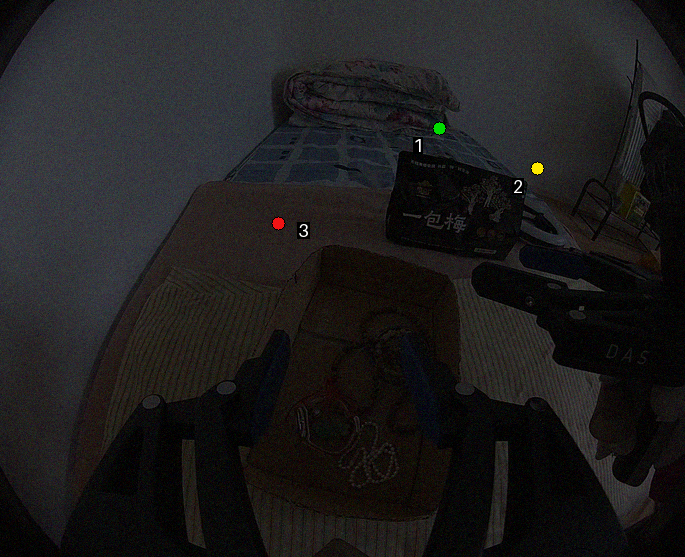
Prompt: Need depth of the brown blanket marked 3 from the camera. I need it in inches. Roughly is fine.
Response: 17

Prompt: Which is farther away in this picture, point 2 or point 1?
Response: point 2

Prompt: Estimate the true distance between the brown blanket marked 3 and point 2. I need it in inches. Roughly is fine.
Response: 78

